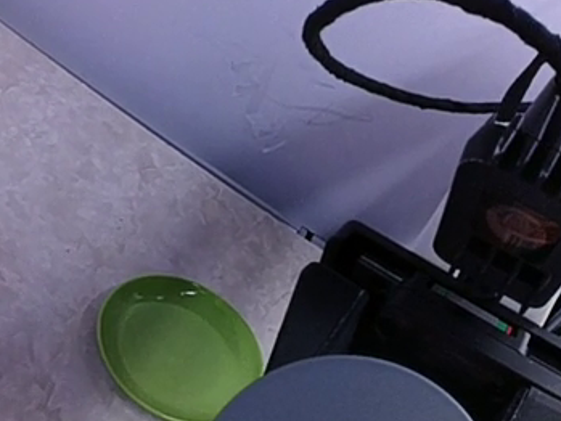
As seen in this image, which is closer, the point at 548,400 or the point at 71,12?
the point at 548,400

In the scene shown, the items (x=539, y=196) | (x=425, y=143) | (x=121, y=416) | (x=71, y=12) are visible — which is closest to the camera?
(x=539, y=196)

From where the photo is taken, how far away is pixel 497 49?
615 mm

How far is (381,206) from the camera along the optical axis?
0.753 m

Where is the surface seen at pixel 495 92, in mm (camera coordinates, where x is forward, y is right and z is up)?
(640, 258, 142)

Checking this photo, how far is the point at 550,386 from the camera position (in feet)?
0.479

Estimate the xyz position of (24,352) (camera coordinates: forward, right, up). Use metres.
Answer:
(0.398, -0.196, -0.109)

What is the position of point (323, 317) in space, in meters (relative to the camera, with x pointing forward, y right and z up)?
(0.163, 0.012, -0.031)

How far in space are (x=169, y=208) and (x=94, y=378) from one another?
0.788 ft

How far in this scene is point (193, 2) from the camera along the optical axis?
0.692 meters

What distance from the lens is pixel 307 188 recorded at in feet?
2.526

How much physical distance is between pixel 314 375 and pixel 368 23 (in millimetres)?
616

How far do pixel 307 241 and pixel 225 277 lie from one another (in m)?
0.161

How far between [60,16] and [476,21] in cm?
57.3

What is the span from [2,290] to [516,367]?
404 millimetres

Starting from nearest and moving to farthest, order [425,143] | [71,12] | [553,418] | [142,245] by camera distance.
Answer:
[553,418]
[142,245]
[425,143]
[71,12]

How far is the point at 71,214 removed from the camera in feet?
1.735

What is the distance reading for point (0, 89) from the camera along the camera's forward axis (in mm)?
596

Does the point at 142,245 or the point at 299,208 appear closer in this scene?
the point at 142,245

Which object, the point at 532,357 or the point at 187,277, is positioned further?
the point at 187,277

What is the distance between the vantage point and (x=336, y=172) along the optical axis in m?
0.748

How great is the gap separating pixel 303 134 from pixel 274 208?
119 millimetres

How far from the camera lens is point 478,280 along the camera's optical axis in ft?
0.460
